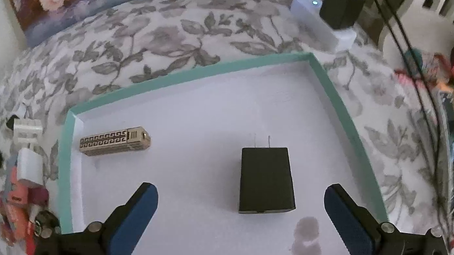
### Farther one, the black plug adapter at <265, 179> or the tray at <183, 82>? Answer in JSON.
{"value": "tray"}

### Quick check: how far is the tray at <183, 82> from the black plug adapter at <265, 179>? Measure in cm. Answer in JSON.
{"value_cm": 12.7}

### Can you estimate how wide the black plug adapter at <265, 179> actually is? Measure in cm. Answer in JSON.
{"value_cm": 3.9}

